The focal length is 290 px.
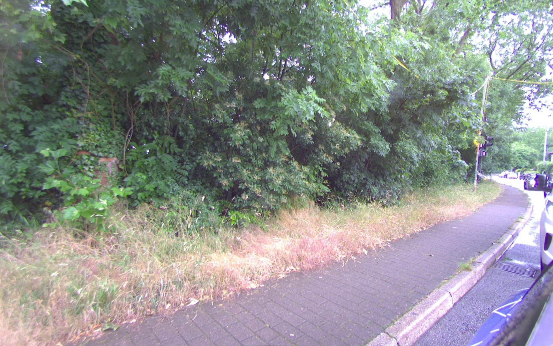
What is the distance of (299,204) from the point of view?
20.4 ft

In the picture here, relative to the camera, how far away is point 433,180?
38.4ft

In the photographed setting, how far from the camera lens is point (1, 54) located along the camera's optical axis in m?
2.88

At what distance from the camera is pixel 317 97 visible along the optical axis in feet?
11.5

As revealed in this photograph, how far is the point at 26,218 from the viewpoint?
3287mm

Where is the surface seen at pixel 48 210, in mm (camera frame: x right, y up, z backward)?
(-2879, -505, -3668)

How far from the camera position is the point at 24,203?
361 centimetres

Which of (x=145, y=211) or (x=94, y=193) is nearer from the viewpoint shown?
(x=94, y=193)

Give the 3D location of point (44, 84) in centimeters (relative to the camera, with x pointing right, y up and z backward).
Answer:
(-310, 112, -389)

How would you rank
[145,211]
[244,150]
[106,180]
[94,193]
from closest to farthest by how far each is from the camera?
[94,193] < [106,180] < [145,211] < [244,150]

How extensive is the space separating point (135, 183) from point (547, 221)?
18.7ft

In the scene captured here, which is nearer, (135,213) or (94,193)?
(94,193)

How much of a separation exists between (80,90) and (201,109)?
66.0 inches

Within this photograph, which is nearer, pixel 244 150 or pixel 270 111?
pixel 270 111

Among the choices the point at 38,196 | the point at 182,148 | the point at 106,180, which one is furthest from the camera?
the point at 182,148

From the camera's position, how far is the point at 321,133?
21.4ft

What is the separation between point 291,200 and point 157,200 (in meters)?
2.75

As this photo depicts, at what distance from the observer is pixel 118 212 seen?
3.89 m

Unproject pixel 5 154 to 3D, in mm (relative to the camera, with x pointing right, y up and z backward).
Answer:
(-3090, 168, -3304)

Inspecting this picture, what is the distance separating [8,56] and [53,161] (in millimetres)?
1129

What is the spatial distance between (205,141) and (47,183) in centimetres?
217

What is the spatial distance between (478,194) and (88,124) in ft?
45.2

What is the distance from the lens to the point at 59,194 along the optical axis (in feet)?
11.5
